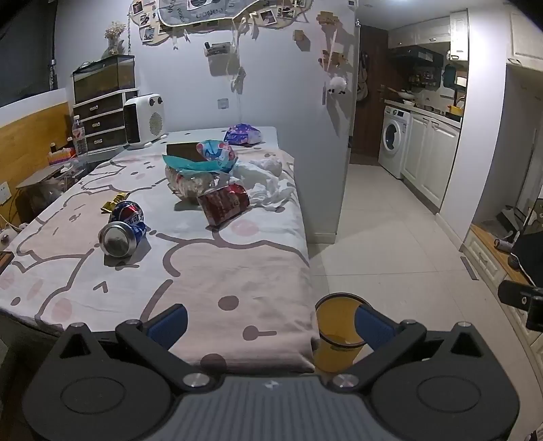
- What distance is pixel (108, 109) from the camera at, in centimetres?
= 90.0
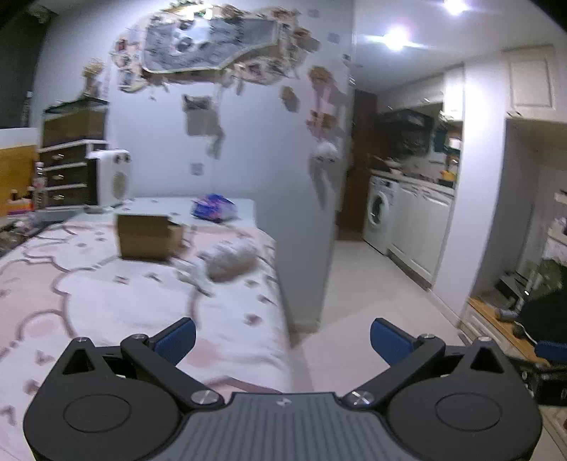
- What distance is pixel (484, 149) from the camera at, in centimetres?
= 128.1
